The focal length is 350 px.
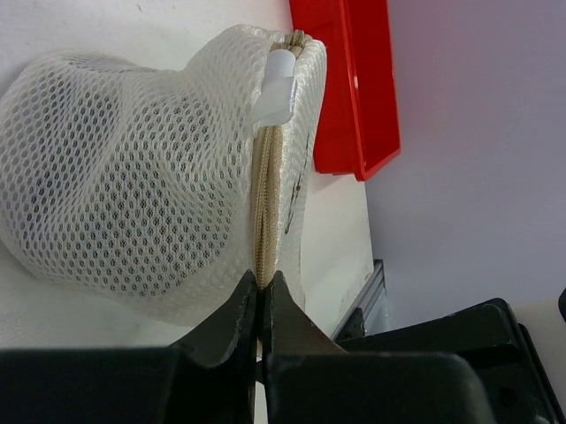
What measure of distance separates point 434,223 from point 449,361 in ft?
2.60

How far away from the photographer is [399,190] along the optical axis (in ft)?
2.55

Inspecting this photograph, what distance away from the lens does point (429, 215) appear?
0.76 meters

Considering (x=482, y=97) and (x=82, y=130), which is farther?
(x=482, y=97)

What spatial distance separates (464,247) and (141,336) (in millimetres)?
697

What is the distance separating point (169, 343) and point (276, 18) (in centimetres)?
40.1

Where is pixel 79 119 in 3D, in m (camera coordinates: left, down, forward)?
(0.105, -0.048, 0.171)

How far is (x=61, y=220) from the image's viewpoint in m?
0.16

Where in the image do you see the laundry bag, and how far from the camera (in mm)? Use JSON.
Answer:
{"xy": [133, 176], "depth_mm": 151}

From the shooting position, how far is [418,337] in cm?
17.0

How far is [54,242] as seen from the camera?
6.52 inches

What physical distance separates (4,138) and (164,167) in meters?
0.09

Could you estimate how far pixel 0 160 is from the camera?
0.17m

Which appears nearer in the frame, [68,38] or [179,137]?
[179,137]

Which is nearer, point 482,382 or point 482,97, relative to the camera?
point 482,382

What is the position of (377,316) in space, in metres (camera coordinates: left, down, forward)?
(-0.204, 0.235, 0.792)

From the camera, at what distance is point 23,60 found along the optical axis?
0.635 feet

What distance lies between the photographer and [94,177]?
0.518 ft
